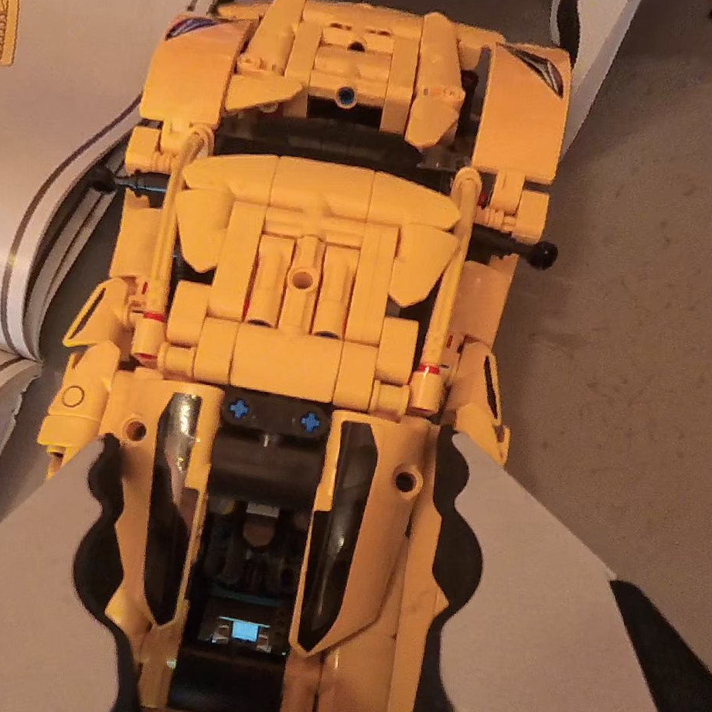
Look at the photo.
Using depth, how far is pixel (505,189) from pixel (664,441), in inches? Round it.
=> distance from pixel (505,189) to pixel (664,441) is roughly 4 in
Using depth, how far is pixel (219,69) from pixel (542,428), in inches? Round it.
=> distance from pixel (219,69) to pixel (542,428) is roughly 6 in
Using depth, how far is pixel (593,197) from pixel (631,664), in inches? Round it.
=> distance from pixel (593,197) to pixel (631,664) is roughly 9 in
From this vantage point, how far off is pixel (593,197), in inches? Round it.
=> The distance from the camera to pixel (593,197) comes out to 10 in.
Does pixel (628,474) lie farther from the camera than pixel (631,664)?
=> Yes.
